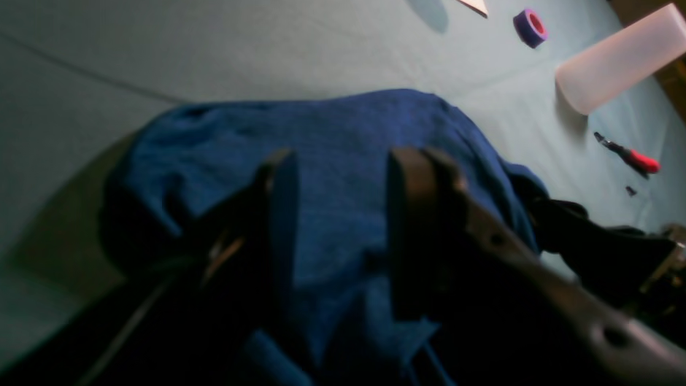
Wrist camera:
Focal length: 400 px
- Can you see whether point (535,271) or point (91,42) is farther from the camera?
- point (91,42)
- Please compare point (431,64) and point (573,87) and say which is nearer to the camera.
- point (431,64)
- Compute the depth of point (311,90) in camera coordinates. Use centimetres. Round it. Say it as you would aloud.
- twenty-six centimetres
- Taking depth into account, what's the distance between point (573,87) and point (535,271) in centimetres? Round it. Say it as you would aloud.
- fifty-four centimetres
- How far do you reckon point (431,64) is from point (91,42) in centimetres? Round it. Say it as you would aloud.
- twenty-six centimetres
